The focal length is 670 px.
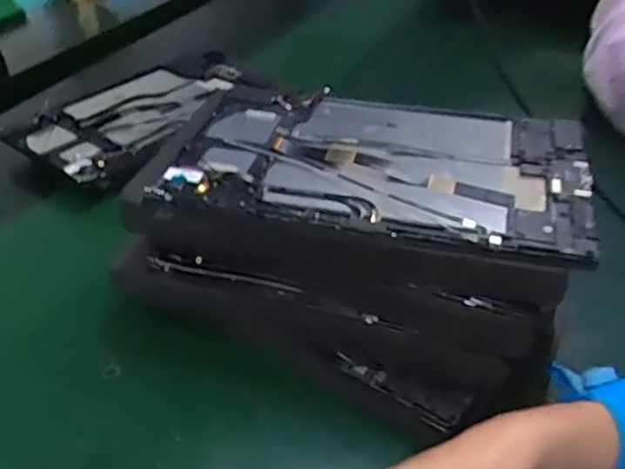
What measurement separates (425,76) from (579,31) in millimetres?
291

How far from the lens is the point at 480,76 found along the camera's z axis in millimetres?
1094

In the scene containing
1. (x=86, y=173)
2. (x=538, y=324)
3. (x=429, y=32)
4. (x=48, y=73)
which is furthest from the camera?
(x=429, y=32)

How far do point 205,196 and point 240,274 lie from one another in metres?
0.056

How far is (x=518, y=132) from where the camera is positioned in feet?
1.383

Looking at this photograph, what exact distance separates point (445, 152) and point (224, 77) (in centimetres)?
36.1

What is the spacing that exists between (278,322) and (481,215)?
133 millimetres

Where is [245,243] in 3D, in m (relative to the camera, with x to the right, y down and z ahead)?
(-0.037, 0.005, 0.373)

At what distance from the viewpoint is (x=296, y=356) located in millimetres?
399

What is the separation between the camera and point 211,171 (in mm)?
387

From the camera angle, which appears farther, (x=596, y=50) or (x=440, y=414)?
(x=596, y=50)

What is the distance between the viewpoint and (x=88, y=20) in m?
1.489

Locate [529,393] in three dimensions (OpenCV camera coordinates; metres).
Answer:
(0.117, 0.086, 0.359)

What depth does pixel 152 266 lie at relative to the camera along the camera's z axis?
410mm

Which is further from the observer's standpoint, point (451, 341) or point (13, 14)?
point (13, 14)

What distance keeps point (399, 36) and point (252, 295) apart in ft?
2.660

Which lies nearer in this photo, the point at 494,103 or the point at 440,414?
the point at 440,414

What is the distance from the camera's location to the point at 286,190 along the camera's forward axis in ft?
1.232

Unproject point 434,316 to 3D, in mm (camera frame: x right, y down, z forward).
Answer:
(65, 44, 355)

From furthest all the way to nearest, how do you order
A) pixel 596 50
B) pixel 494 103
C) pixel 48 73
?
1. pixel 494 103
2. pixel 48 73
3. pixel 596 50

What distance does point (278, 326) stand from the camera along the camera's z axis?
395 mm

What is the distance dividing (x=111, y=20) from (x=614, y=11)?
1100 mm

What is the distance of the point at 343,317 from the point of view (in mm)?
378
